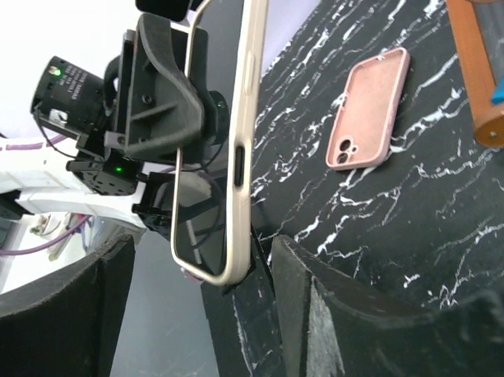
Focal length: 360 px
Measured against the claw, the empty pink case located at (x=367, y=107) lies right.
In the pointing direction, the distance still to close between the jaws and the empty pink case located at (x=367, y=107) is 27 centimeters.
